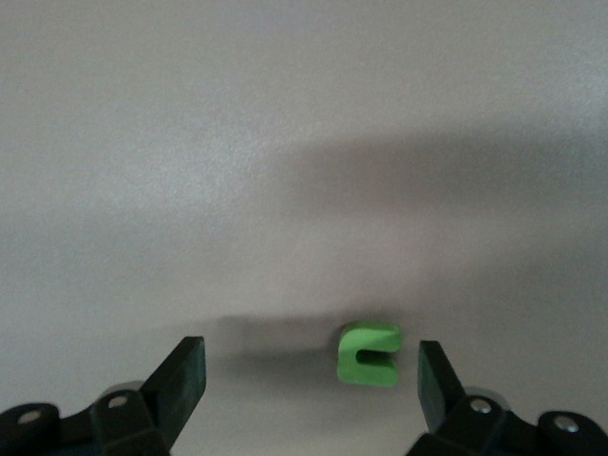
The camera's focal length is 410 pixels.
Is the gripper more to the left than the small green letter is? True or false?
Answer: True
